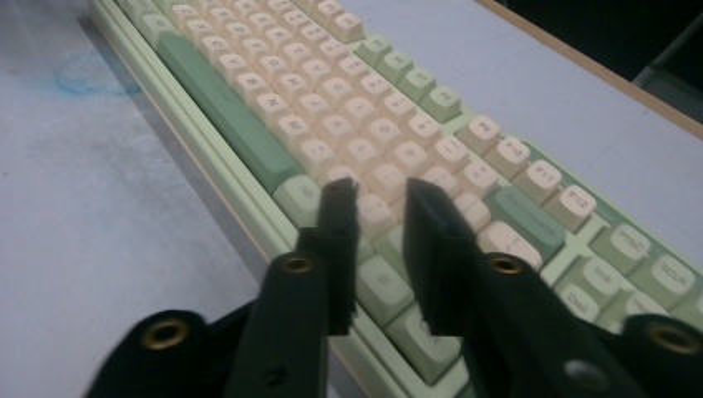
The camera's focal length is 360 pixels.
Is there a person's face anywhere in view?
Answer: No
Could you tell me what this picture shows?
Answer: A black two-fingered gripper is held over a green and cream keyboard on a pale, slightly stained surface.
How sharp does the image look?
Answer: Soft and somewhat blurry
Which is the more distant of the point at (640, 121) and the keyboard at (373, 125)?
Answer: the point at (640, 121)
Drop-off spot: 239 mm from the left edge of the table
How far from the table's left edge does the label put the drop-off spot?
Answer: 239 mm
